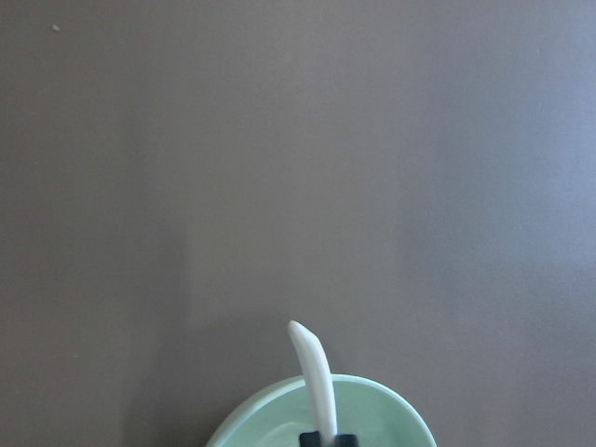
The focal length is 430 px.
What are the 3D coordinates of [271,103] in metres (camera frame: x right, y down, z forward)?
(-0.017, -0.075, 0.266)

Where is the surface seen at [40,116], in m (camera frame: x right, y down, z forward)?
(-0.133, -0.056, 0.223)

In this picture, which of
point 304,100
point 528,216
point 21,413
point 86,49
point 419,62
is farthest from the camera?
point 528,216

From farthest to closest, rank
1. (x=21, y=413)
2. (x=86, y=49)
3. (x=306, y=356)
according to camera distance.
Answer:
(x=86, y=49) > (x=21, y=413) > (x=306, y=356)

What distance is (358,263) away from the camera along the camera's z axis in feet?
0.90

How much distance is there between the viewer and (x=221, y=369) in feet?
0.79

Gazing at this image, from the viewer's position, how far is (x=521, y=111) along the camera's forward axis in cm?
33.5

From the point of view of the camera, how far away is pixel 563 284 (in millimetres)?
333

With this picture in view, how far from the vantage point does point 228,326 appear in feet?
0.80

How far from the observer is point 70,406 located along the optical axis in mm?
216

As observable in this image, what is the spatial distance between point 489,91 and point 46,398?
345mm

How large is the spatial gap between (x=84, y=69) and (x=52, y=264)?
10.5 centimetres

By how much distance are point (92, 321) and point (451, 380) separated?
225 millimetres

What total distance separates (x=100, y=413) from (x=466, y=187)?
0.879ft

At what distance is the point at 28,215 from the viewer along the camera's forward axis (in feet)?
0.71

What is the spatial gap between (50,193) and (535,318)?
0.33 m

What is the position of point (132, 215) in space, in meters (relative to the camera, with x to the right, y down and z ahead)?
(-0.089, -0.006, 0.233)

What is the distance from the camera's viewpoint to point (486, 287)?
307mm

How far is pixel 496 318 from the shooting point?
0.31 metres

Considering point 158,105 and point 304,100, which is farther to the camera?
point 304,100

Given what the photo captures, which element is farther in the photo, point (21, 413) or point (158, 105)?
point (158, 105)

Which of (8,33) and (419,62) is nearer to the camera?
(8,33)
